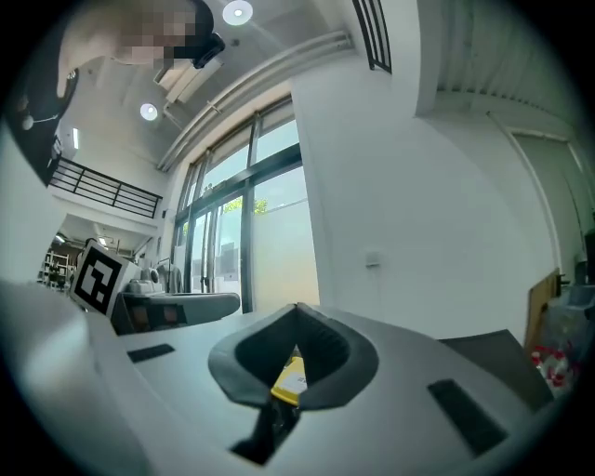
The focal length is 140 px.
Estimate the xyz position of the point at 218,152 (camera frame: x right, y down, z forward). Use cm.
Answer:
(-186.3, -193.7, 269.3)

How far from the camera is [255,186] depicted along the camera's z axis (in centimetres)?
181.9

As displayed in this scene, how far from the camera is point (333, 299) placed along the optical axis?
0.849 meters

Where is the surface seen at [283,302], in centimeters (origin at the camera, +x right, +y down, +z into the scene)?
(-15.5, 67.8, 132.5)

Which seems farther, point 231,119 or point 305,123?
point 231,119

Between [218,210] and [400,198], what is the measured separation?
91.74 inches

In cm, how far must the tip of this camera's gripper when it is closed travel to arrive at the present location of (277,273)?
135.7

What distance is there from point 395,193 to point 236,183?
1.922m

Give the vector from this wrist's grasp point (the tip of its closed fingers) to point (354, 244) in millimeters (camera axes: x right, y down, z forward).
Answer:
(374, 9, 766)

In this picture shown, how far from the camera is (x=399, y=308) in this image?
672mm

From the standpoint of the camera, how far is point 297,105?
4.756ft

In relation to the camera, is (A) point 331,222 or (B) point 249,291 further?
(B) point 249,291

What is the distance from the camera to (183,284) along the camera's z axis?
2.051 m

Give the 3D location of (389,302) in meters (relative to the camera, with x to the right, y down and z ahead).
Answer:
(0.545, 0.404, 0.707)

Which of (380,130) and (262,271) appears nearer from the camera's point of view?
(380,130)

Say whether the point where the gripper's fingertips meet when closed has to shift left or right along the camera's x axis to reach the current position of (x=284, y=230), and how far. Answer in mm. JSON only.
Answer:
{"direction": "left", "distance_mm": 146}

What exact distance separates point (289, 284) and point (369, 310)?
781 mm

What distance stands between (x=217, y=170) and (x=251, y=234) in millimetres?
1869

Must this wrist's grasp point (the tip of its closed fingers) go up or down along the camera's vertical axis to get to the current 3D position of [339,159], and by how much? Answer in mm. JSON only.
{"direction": "up", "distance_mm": 674}

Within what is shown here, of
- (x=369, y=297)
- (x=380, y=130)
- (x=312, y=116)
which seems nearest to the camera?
(x=369, y=297)

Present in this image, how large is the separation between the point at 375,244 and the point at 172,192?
13.842ft

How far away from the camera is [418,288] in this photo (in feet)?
2.122

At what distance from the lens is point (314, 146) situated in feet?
3.833

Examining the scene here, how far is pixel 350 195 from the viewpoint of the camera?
3.091ft

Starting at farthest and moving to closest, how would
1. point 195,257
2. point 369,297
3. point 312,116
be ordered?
point 195,257, point 312,116, point 369,297

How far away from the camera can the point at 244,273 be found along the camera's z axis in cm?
152.9

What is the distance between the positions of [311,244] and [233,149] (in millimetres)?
2516
